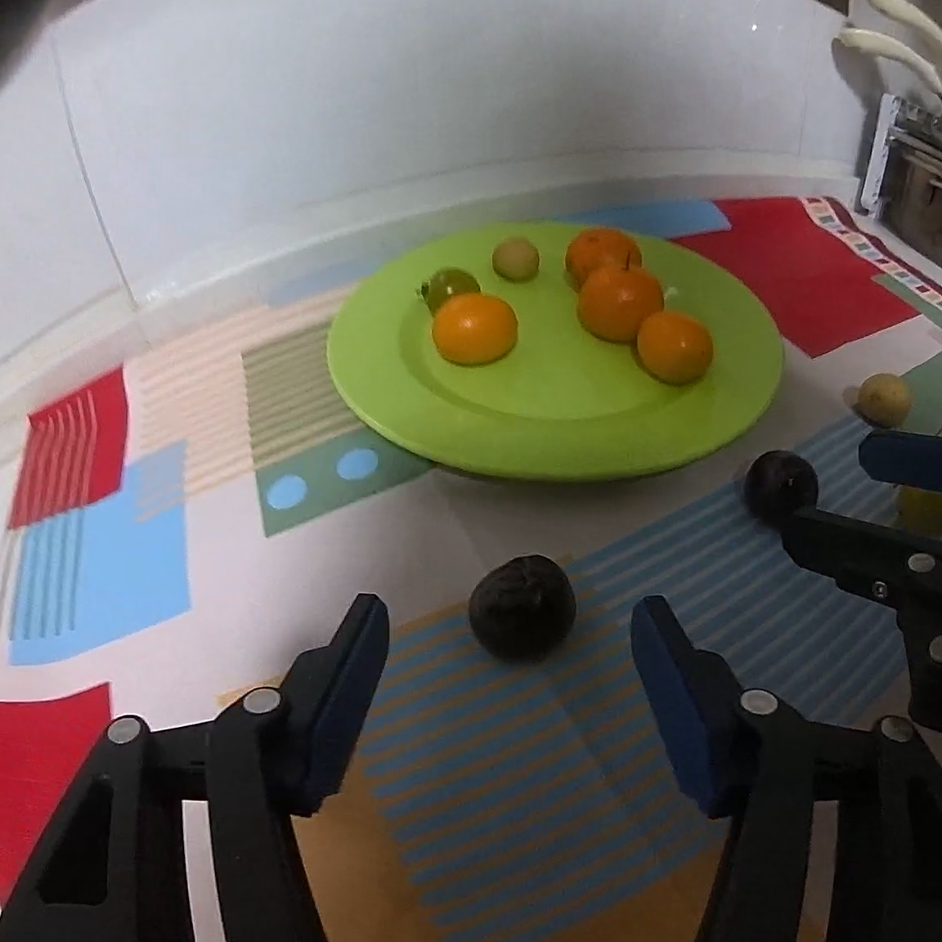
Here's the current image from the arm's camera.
Query: The arm sets a ruler down so it separates the dark green fruit at (522,606) from the small yellow fruit at (885,396). Which side of the ruler is the dark green fruit at (522,606) on in the image, right or left?
Result: left
Query: If the photo were cut along a vertical line running between the small yellow fruit at (885,396) and the dark green fruit at (522,606), which piece would hold the dark green fruit at (522,606), the right or left one?
Result: left
Query: Viewed upside down, would the small yellow fruit at (885,396) look higher in the photo than the dark green fruit at (522,606)?
Result: no
Query: If the camera may only move in a straight line, which of the dark green fruit at (522,606) or the small yellow fruit at (885,396) is the shorter trip to bump?
Result: the dark green fruit
